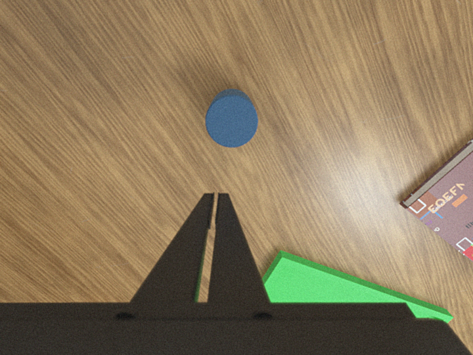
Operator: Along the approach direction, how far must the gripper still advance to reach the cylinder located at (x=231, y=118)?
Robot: 3.6 centimetres
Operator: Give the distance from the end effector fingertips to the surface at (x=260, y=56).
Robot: 10.4 centimetres
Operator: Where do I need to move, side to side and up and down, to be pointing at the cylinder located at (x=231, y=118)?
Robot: right 0.8 centimetres and up 3.4 centimetres
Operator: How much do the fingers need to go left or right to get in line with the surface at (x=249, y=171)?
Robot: right 2.2 centimetres
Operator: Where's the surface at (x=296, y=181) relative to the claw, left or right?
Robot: right
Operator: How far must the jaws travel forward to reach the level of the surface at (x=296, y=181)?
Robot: 7.3 centimetres
